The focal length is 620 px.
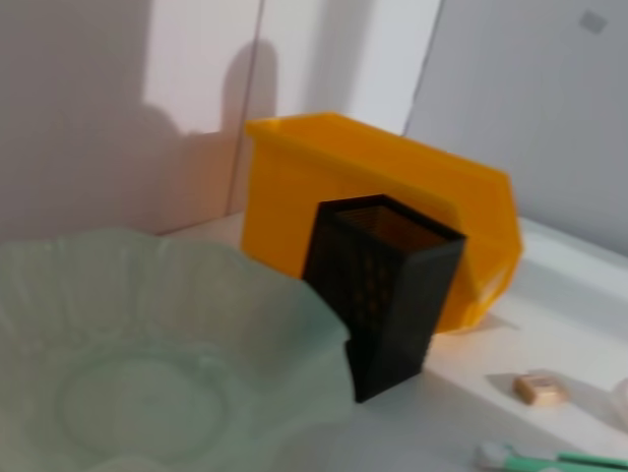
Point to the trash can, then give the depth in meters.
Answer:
[297, 193], 0.494 meters

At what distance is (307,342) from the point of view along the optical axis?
14.39 inches

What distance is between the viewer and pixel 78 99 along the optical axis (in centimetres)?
42.1

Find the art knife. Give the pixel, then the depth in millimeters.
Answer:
(571,459), 373 millimeters

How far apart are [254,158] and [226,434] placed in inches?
9.62

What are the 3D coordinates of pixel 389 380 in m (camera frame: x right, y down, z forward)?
(0.050, 0.095, 0.407)

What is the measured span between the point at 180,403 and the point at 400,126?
666mm

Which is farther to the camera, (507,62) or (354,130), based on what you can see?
(507,62)

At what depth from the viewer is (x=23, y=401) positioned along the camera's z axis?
32.0cm

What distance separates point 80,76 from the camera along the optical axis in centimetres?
41.4

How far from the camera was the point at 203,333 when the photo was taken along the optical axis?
1.328 feet

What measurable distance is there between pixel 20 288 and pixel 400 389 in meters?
0.246

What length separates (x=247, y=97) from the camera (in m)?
0.577

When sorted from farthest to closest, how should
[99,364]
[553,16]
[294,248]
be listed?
1. [553,16]
2. [294,248]
3. [99,364]

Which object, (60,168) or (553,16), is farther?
(553,16)

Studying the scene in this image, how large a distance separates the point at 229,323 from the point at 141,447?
110mm

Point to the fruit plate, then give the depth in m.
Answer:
[145, 294], 0.404 m

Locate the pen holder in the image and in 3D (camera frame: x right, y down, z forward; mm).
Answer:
[389,285], at (44, 29, 359)

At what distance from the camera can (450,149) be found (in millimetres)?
916

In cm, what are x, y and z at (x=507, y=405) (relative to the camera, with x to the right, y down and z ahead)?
(13.2, 11.6, 42.8)

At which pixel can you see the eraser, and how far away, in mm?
(541,390), 432 mm

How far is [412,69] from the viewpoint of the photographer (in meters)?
0.873
